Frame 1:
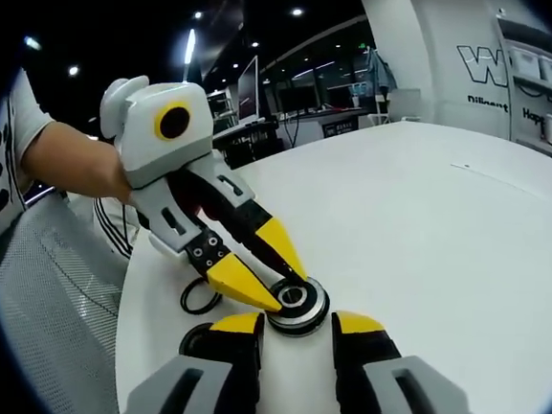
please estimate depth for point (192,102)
Point (192,102) sits 11.8 cm from the camera.

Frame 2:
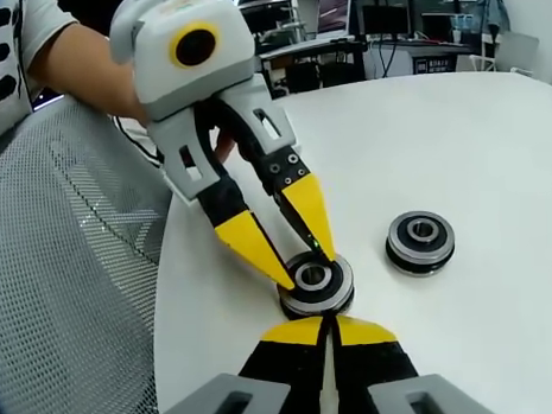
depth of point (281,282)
Point (281,282) is at a depth of 12.2 cm.

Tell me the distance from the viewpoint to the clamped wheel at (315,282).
Relative to the camera, the clamped wheel at (315,282) sits at a depth of 12.6 cm.

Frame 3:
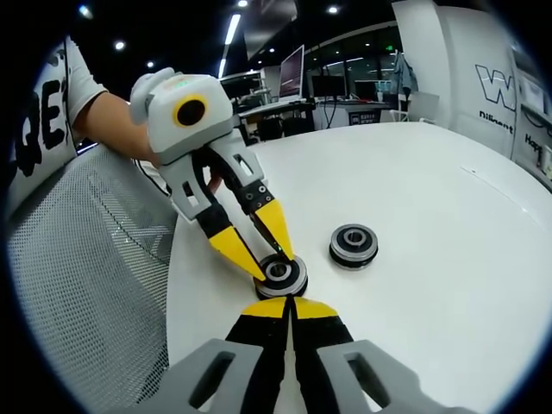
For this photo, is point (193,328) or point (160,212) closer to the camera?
Out of point (193,328) and point (160,212), closest to the camera is point (193,328).

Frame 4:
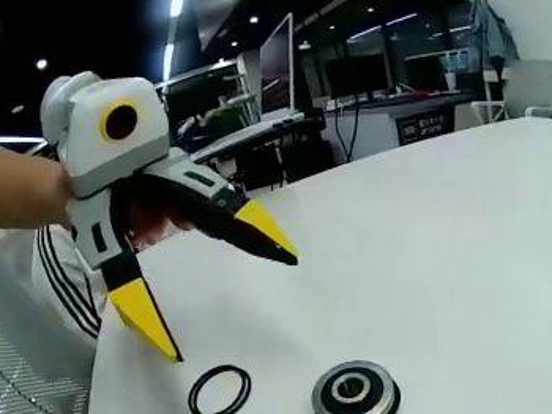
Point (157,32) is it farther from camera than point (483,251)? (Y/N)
Y.

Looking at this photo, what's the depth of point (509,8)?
Relative to the camera, point (509,8) sits at a depth of 162.3 cm.

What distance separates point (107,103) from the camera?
Measured from the camera, point (107,103) is 18.2 cm away.

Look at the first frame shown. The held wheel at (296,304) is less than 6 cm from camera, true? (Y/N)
N.

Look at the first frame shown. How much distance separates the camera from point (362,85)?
The distance from the camera to point (362,85) is 203.6 cm.

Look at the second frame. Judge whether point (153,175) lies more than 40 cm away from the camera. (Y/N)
N.

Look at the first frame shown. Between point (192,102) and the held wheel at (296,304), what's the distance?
Point (192,102) and the held wheel at (296,304) are 14.9 cm apart.

